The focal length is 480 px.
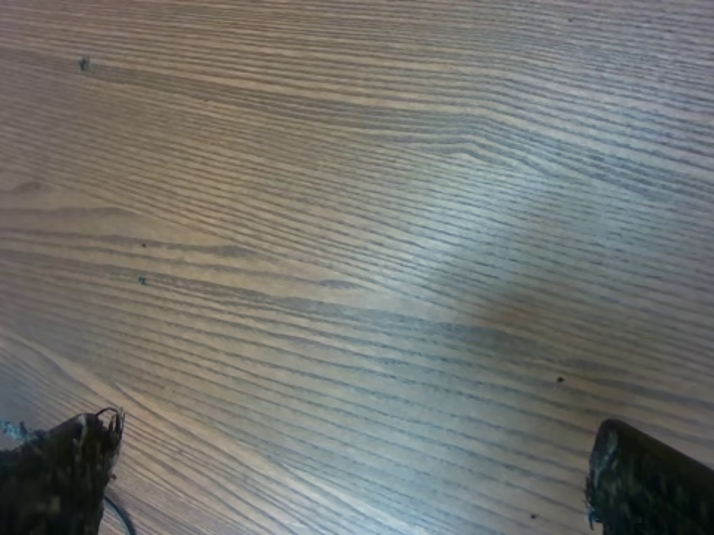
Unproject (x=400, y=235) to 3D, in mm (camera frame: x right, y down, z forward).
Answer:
(24, -17, 260)

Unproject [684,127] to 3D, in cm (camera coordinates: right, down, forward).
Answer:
(14.6, -6.2, 21.1)

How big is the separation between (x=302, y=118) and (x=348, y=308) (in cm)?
11.2

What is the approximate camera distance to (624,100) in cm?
21.9

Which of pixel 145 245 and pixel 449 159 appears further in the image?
pixel 145 245

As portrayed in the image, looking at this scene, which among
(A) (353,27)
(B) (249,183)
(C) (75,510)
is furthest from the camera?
(B) (249,183)

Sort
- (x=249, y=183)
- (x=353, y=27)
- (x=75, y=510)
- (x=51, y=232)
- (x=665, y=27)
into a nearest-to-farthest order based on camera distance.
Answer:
(x=75, y=510) → (x=665, y=27) → (x=353, y=27) → (x=249, y=183) → (x=51, y=232)

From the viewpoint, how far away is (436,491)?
260 millimetres

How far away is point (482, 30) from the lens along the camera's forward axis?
239mm

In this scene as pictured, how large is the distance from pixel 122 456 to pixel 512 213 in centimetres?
30.7

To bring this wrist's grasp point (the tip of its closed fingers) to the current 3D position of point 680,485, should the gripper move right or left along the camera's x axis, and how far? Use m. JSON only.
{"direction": "right", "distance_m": 0.048}

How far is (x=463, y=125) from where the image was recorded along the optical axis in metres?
0.245

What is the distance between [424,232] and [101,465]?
0.193 m

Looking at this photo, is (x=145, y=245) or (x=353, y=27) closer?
(x=353, y=27)

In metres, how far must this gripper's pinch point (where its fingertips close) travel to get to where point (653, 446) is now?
0.052

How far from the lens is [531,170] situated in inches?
9.24

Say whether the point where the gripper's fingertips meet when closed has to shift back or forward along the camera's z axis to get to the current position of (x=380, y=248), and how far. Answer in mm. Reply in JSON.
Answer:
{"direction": "forward", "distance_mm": 169}

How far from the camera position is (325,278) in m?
0.277

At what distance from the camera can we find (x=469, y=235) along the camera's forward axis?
0.247 metres

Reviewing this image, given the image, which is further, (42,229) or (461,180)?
(42,229)

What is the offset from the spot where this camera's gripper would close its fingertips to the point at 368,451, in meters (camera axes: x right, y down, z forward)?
(0.006, 0.070, 0.178)

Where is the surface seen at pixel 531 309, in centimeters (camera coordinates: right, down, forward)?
(8.6, 2.1, 23.8)

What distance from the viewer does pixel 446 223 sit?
251mm

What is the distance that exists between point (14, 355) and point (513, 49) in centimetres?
41.1

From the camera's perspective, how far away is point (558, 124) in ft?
0.753

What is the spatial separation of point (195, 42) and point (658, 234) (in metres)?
0.282

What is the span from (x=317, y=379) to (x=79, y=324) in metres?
0.191
